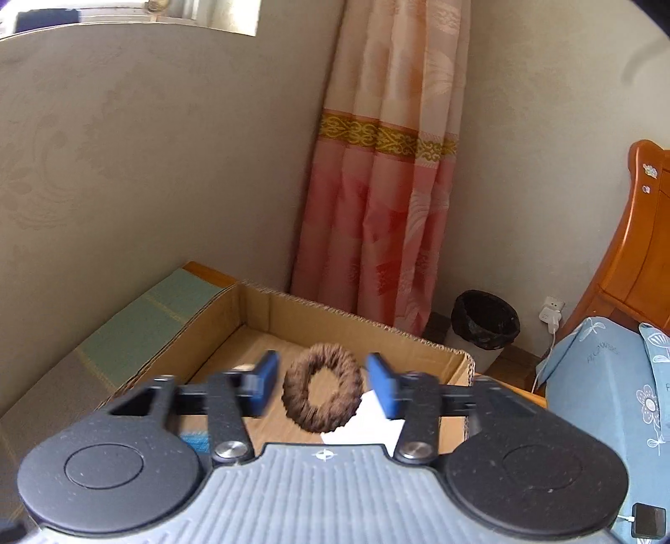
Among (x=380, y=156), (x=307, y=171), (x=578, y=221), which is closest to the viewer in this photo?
(x=380, y=156)

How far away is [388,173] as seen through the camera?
0.651 meters

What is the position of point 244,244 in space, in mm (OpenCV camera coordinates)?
(-159, -85, 610)

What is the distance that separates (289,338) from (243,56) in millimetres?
425

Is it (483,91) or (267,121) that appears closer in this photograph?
(267,121)

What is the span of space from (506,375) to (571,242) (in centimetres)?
57.0

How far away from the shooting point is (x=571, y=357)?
742 millimetres

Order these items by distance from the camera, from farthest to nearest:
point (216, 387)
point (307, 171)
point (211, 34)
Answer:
point (307, 171)
point (211, 34)
point (216, 387)

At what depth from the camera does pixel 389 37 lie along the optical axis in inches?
19.88

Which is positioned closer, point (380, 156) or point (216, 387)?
point (216, 387)

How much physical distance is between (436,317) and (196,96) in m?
1.112

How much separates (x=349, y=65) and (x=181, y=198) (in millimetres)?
481

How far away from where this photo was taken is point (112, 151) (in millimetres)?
272

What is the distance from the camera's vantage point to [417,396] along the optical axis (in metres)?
0.083

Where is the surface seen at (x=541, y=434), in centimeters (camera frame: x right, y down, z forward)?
(4.9, 3.4, 5.2)

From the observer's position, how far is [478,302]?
1.048 metres

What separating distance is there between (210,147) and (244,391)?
1.406 ft

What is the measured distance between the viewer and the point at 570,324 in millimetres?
848

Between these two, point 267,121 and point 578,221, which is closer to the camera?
point 267,121

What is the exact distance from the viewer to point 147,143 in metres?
0.313

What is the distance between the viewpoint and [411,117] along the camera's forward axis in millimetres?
583

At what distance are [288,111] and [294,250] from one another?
15.18 inches

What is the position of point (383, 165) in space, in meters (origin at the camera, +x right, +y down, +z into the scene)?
(0.130, -0.269, 0.645)
